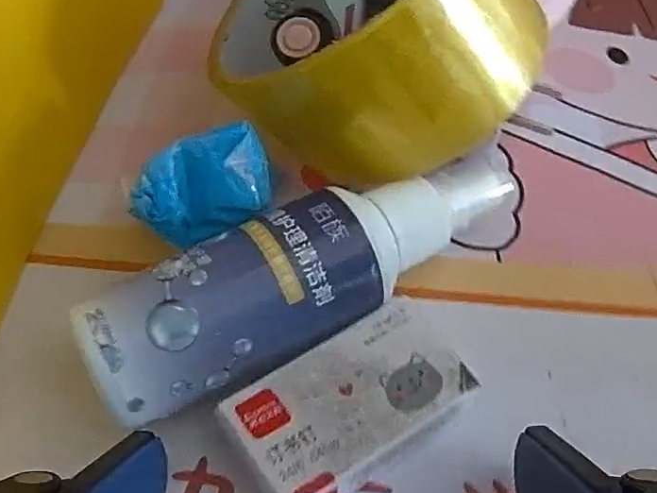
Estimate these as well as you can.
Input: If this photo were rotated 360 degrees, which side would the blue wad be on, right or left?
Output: left
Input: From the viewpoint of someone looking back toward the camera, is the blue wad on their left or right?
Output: right
